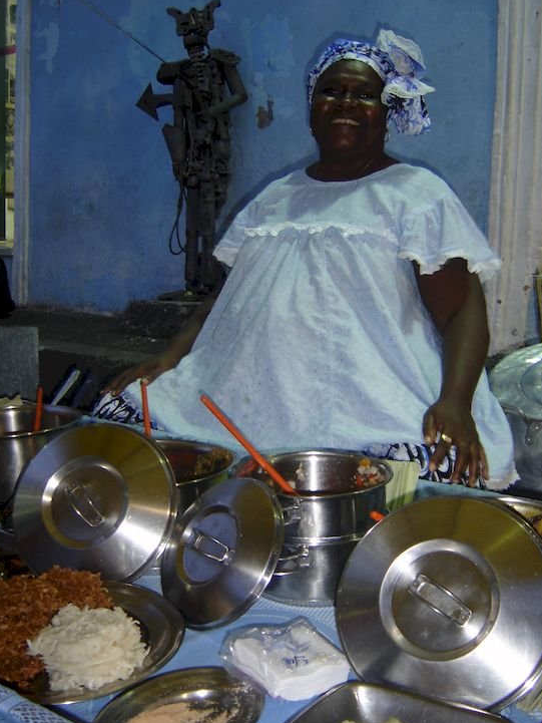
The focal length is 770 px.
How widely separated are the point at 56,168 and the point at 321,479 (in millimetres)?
4217

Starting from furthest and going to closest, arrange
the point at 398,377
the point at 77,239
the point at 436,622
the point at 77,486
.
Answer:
1. the point at 77,239
2. the point at 398,377
3. the point at 77,486
4. the point at 436,622

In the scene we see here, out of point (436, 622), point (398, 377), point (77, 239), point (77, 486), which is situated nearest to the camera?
point (436, 622)

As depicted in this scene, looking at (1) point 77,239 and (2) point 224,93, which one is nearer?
(2) point 224,93

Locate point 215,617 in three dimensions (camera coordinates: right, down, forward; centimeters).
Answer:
(-10, 44, 132)

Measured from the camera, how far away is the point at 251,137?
164 inches

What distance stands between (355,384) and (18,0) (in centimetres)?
467

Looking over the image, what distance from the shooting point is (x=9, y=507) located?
73.2 inches

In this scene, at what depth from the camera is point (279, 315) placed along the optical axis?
2.33 m

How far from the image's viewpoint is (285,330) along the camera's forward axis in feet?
7.63

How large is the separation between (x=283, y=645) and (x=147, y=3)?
4.37m

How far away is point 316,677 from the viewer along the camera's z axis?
115 cm

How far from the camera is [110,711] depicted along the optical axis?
110cm

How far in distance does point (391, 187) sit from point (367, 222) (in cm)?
13

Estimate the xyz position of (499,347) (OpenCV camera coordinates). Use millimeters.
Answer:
(991, -61, 3320)

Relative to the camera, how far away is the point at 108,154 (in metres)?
4.97

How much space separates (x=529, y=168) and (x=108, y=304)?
2820 millimetres

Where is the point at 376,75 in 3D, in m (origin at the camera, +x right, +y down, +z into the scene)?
(0.32, -0.86, 2.31)

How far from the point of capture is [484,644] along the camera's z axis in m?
1.09

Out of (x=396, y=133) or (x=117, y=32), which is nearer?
(x=396, y=133)

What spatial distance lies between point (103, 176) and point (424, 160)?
2.34 meters

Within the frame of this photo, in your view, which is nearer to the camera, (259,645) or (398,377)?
(259,645)

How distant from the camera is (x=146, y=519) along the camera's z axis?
1508mm
